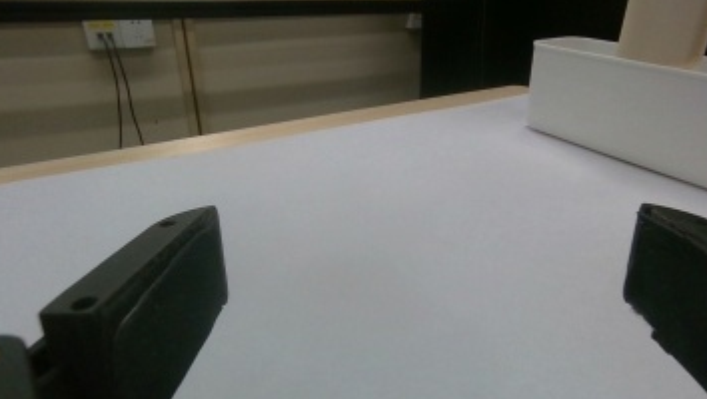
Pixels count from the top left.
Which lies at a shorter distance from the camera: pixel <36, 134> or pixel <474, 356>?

The nearer one is pixel <474, 356>.

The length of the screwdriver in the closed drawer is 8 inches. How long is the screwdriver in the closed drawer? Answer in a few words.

8 inches

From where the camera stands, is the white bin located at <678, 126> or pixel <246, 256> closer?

Pixel <246, 256> is closer to the camera.

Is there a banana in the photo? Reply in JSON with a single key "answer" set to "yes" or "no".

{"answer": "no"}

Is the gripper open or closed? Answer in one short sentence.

The gripper is open.

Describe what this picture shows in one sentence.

Two dark gripper fingers reach over a mostly empty white tabletop, with a white container holding a beige object at the right and a wall outlet with cables in the background.

